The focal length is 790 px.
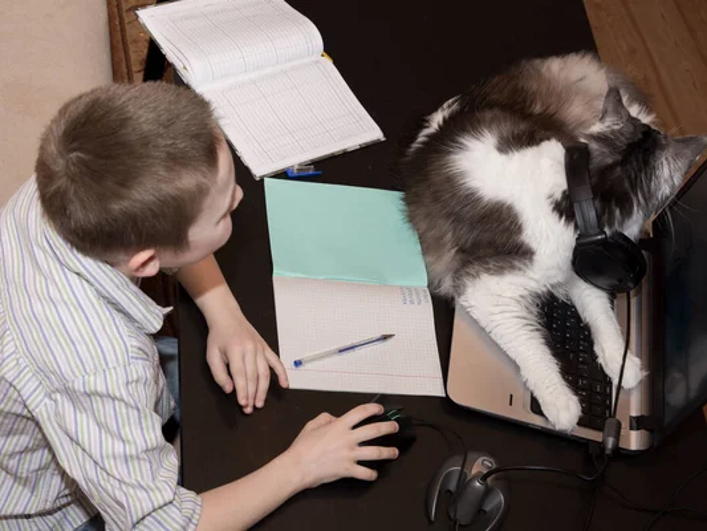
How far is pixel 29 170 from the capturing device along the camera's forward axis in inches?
66.3

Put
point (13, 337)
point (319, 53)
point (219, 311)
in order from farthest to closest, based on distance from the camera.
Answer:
1. point (319, 53)
2. point (219, 311)
3. point (13, 337)

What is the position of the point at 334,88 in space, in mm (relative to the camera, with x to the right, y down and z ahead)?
(-34, -327, 1451)

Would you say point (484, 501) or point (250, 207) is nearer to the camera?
point (484, 501)

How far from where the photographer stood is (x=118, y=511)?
906 mm

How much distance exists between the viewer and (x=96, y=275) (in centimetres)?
92

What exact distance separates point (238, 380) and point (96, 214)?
0.32 m

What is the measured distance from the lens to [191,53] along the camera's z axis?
1396mm

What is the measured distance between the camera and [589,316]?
4.15ft

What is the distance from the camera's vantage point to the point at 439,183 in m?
1.33

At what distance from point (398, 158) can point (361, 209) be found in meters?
0.14

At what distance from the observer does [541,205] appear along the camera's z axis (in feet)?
4.16

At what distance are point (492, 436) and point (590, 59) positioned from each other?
2.71 ft

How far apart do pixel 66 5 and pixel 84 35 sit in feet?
0.35

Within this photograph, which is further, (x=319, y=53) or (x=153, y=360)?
(x=319, y=53)

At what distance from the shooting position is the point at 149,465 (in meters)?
0.91

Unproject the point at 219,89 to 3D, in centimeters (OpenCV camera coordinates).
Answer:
(-24, -31, 140)

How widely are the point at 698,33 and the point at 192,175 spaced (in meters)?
2.64

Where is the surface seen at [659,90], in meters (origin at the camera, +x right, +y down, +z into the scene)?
(1.06, -0.60, 2.72)

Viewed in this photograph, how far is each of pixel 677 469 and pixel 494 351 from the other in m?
0.31

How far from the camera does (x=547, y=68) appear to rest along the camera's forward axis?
149 cm

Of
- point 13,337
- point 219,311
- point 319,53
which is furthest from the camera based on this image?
point 319,53

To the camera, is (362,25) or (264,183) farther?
(362,25)
